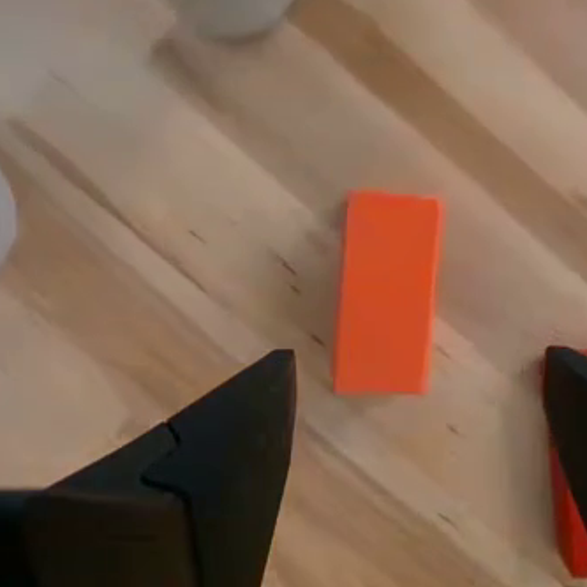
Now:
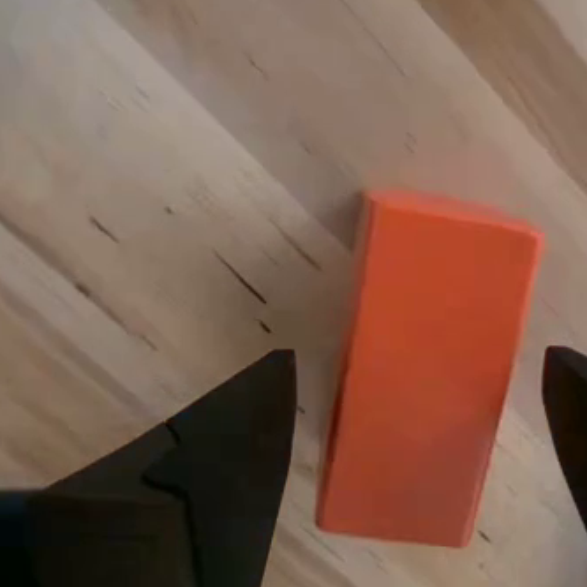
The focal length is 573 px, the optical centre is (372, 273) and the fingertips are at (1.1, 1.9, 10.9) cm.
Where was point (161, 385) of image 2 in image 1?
[236, 336]
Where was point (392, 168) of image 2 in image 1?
[362, 183]
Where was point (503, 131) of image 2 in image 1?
[427, 156]
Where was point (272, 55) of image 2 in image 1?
[291, 127]
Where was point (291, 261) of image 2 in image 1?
[308, 246]
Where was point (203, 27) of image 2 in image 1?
[252, 117]
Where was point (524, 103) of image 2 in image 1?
[438, 140]
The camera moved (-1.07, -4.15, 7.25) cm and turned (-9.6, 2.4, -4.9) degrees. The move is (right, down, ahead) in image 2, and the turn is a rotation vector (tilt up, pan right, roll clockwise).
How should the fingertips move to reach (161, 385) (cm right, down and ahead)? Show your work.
In image 1: (236, 336)
Lens distortion: small
Without the rotation = (236, 336) rotated by (9.6, -2.4, 4.9) degrees = (210, 227)
Parallax in y = 227 - 385 = -158 px
Pixels from centre = 227 - 273 = -46 px
Depth = (focal length · move down - pixels from centre · move ahead) / parallax = (573 · (-4.15) - (-46) · 7.25) / (-158) = (-2377.95 - (-333.5)) / (-158) = -2044.45 / (-158) = 12.9 cm
Right of the camera = (x - centre x) · depth / focal length = (161 - 372) · 12.9 / 573 = -4.8 cm
Down from the camera = (y - centre y) · depth / focal length = (385 - 273) · 12.9 / 573 = 2.5 cm
Offset = (right, down, depth) - fingertips = (-4.8, 2.5, 12.9) - (1.1, 1.9, 10.9) = (-5.9, 0.6, 2.0) cm
If I closed now, would that point be between the fingertips? no
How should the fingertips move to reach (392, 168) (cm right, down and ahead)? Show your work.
In image 1: (362, 183)
Lens distortion: small
Without the rotation = (362, 183) rotated by (9.6, -2.4, 4.9) degrees = (349, 79)
Parallax in y = 79 - 168 = -89 px
Pixels from centre = 79 - 273 = -194 px
Depth = (focal length · move down - pixels from centre · move ahead) / parallax = (573 · (-4.15) - (-194) · 7.25) / (-89) = (-2377.95 - (-1406.5)) / (-89) = -971.45 / (-89) = 10.9 cm
Right of the camera = (x - centre x) · depth / focal length = (392 - 372) · 10.9 / 573 = 0.4 cm
Down from the camera = (y - centre y) · depth / focal length = (168 - 273) · 10.9 / 573 = -2.0 cm
Offset = (right, down, depth) - fingertips = (0.4, -2.0, 10.9) - (1.1, 1.9, 10.9) = (-0.7, -3.9, 0.0) cm
If I closed now, would that point be between the fingertips? no
